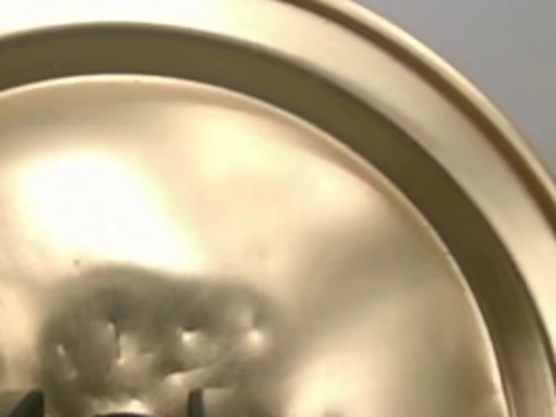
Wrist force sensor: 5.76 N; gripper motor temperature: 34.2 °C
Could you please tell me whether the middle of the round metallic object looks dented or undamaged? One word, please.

Dented

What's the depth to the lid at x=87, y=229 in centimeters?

Estimated at 14.1 cm.

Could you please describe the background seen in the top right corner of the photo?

It is a plain grey surface.

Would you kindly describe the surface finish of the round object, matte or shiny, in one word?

Shiny

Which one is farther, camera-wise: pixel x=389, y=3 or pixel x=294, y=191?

Pixel x=389, y=3 is more distant.

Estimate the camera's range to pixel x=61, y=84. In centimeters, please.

I'd say 14.2 cm.

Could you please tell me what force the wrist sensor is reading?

The wrist force sensor is reading 5.76 N.

